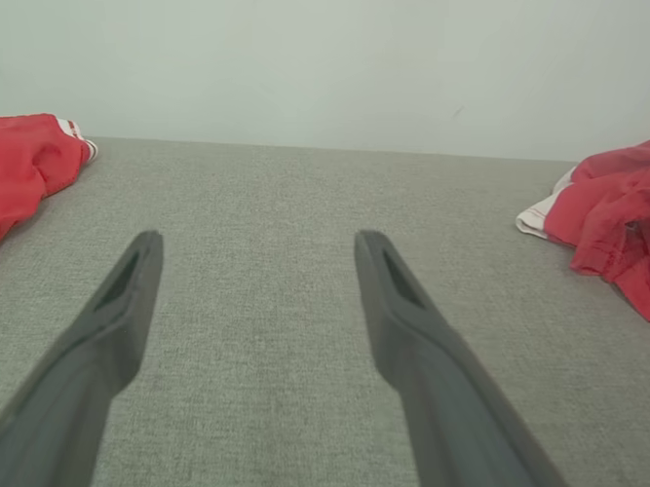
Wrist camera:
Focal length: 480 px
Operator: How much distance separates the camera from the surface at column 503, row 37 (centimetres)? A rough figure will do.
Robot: roughly 60 centimetres
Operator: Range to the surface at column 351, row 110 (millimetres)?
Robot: roughly 626 millimetres
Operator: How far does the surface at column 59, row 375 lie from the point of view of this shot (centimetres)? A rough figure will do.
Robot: roughly 7 centimetres
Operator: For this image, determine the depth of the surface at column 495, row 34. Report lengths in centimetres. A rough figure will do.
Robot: roughly 60 centimetres
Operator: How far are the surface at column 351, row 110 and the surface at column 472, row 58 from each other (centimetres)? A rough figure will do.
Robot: roughly 16 centimetres
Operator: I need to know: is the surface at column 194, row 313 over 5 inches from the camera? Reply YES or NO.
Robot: YES
